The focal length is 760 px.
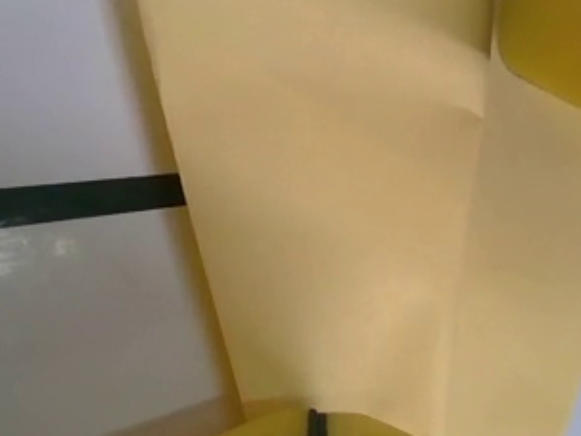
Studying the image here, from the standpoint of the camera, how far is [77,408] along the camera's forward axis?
3.26 inches

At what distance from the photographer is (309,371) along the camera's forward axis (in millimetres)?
101

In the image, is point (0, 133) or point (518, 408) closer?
point (0, 133)

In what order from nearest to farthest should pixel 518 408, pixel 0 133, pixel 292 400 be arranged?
pixel 0 133 → pixel 292 400 → pixel 518 408

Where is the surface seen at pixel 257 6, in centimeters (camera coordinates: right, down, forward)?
(-0.4, -2.7, 9.4)

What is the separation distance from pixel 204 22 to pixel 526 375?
9.0 cm

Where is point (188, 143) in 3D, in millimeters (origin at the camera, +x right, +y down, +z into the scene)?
(-12, -9, 91)

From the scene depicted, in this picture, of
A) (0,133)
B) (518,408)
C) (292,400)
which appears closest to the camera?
(0,133)

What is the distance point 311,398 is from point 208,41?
48mm

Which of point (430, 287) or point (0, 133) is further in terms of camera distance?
point (430, 287)

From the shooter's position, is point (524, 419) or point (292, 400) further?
point (524, 419)

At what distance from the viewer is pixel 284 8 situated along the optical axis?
0.314 ft

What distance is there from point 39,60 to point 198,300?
0.034 m

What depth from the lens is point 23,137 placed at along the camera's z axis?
7.9 cm

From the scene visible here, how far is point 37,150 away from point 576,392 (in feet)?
0.398

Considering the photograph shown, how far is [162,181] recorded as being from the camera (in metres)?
0.091

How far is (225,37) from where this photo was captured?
92 millimetres

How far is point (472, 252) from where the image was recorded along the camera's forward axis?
0.421 feet

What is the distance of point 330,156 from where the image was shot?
10.1 centimetres

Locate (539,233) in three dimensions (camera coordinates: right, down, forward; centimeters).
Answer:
(4.8, 0.3, 14.6)

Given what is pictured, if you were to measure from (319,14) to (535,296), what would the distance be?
0.243 feet

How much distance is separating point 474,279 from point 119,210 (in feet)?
0.218

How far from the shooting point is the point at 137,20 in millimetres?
88
